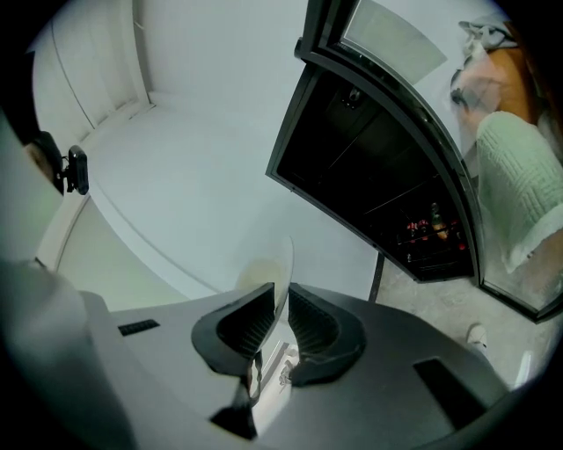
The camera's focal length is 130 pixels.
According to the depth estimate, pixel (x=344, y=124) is 10.5 inches from the camera.
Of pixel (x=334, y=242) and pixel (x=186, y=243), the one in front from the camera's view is pixel (x=186, y=243).
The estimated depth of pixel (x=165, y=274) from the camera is 19.1 inches.
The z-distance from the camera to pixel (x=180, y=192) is 24.2 inches.
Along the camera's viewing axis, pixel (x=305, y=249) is 27.9 inches out.
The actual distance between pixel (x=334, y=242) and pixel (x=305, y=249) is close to 8.0 inches.
